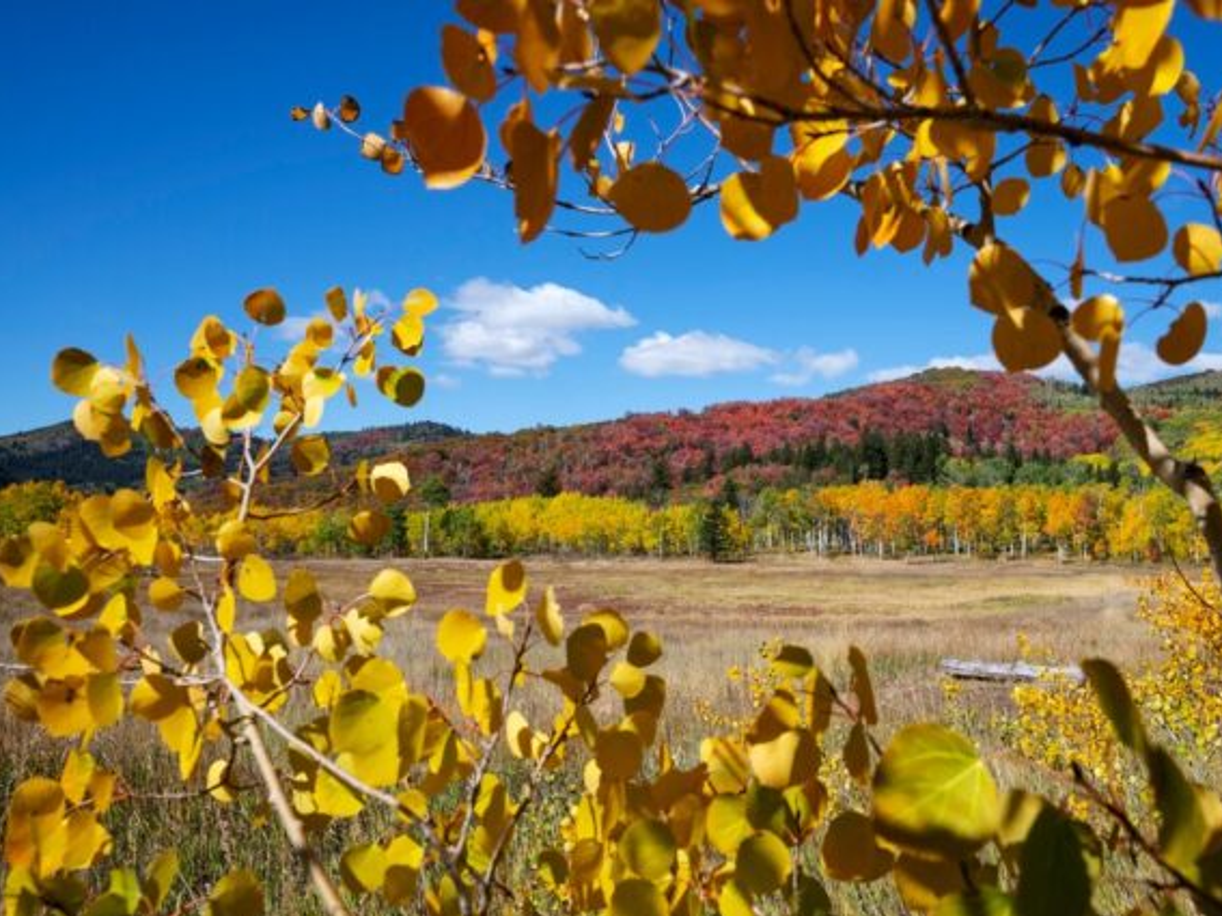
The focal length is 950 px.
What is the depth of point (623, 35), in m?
0.313
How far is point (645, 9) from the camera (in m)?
0.312
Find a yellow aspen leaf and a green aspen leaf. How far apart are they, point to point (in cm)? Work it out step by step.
Yellow aspen leaf: at (531, 169), depth ≈ 34.2 cm
Green aspen leaf: at (934, 792), depth ≈ 35.3 cm
Offset in the image plane ≈ 27.1 cm
Depth offset = 35.3 − 34.2 = 1.1 cm
Distance = √(offset in the image plane² + depth offset²) = √(27.1² + 1.1²) = 27.1 cm
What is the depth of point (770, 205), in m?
0.411
